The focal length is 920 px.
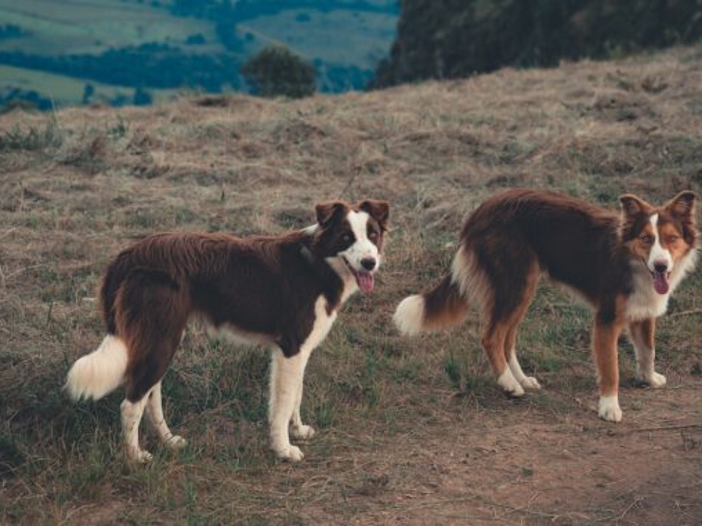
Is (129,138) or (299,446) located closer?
(299,446)

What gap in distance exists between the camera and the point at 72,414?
216 inches

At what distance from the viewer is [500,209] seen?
6351 millimetres

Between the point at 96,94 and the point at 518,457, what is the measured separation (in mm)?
69312

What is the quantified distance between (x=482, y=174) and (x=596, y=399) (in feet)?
17.8

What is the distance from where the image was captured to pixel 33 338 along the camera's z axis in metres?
6.41

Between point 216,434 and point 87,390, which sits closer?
point 87,390

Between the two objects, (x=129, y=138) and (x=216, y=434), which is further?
(x=129, y=138)

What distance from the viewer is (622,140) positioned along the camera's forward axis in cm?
1200

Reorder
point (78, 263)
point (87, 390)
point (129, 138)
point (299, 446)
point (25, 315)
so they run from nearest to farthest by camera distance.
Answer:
point (87, 390) → point (299, 446) → point (25, 315) → point (78, 263) → point (129, 138)

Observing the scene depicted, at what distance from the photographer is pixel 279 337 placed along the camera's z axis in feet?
17.7

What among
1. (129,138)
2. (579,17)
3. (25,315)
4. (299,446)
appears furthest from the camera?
(579,17)

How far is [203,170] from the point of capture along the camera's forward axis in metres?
11.4

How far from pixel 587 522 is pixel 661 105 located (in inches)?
416

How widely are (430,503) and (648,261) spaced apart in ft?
6.89

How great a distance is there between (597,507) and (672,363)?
2382 millimetres

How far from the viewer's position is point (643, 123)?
12925mm

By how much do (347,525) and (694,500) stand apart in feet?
5.98

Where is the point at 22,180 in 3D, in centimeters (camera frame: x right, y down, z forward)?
(-387, -98, 1086)

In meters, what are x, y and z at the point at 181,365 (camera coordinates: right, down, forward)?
(-1.16, 0.70, 6.27)

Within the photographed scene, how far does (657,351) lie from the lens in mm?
6993

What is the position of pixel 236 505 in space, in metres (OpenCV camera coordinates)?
(-0.60, 1.27, 4.80)

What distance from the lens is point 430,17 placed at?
149 ft
